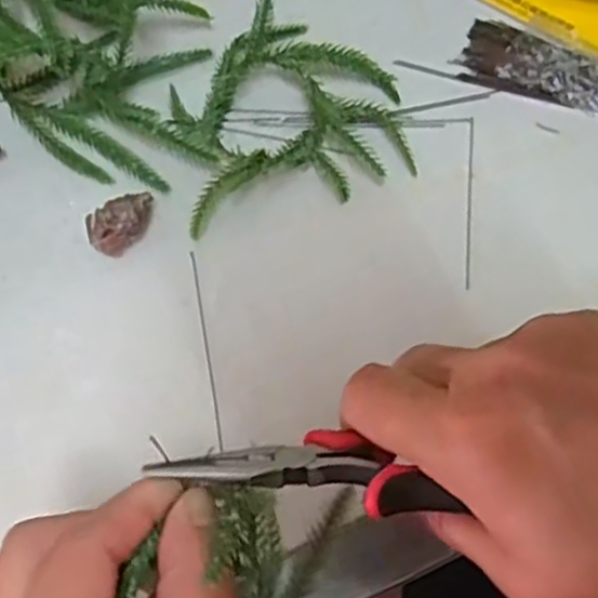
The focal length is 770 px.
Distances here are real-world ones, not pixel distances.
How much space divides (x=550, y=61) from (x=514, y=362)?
0.265m

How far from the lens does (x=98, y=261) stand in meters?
0.372

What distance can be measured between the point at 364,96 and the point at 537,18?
0.114m

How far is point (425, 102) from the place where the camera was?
41.5cm

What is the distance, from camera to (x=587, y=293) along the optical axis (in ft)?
1.229

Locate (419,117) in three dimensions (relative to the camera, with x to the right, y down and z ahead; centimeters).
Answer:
(6.4, -9.7, 41.0)

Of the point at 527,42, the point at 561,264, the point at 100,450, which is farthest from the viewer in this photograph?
the point at 527,42

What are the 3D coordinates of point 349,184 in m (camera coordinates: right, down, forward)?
(0.026, -0.058, 0.390)

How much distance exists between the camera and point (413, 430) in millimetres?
213

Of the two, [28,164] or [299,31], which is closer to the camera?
[28,164]

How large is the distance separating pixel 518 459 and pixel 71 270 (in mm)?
247

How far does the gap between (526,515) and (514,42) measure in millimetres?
303

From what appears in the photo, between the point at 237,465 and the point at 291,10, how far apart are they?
11.73 inches

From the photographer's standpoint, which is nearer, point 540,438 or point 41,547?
point 540,438

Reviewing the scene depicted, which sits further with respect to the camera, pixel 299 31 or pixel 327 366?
pixel 299 31

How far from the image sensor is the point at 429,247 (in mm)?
379

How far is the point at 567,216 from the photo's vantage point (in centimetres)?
39.2

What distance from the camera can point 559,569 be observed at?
19.1 centimetres

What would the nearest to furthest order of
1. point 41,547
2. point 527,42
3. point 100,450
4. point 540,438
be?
1. point 540,438
2. point 41,547
3. point 100,450
4. point 527,42

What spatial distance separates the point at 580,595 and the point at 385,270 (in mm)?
203

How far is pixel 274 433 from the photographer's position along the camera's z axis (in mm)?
339

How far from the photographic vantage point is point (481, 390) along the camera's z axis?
0.204 m

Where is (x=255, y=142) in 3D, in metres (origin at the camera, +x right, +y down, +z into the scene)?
(-0.022, -0.081, 0.399)
